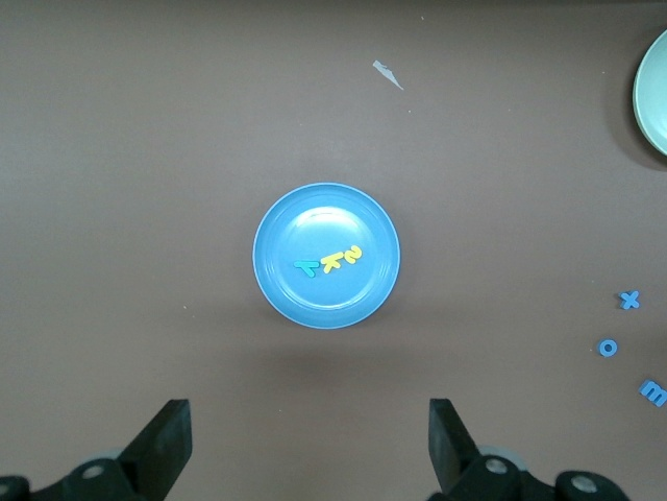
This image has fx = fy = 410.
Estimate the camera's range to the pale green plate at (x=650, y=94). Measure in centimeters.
53 cm.

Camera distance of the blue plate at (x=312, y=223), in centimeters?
56 cm.

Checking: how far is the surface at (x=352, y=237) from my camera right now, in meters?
0.56 m.

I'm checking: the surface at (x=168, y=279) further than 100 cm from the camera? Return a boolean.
False

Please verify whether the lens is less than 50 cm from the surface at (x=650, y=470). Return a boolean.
False

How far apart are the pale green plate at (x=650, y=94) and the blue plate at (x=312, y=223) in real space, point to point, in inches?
19 in.

